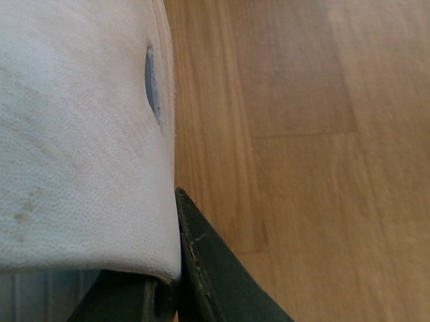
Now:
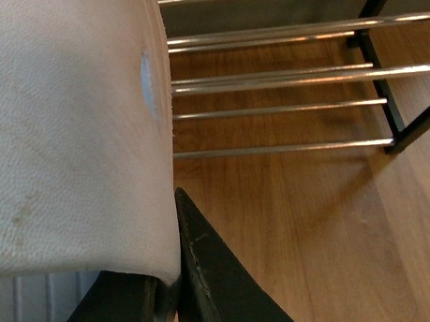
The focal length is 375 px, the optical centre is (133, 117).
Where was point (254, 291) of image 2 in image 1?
on the gripper
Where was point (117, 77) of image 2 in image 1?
moved
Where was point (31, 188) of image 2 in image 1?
moved
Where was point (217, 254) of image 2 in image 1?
on the gripper
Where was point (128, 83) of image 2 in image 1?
moved
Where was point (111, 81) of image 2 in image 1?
moved
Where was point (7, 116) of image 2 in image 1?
moved
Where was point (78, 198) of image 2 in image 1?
moved
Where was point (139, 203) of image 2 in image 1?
moved
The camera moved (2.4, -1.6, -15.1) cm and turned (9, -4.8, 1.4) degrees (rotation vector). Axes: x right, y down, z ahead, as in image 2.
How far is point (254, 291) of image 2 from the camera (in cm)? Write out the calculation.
Same point in image 1: it moves with the camera, so can't triangulate
Estimated depth ≈ 6.4 cm
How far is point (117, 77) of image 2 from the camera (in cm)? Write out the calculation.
Same point in image 1: it moved, so can't triangulate
Estimated depth ≈ 7.1 cm
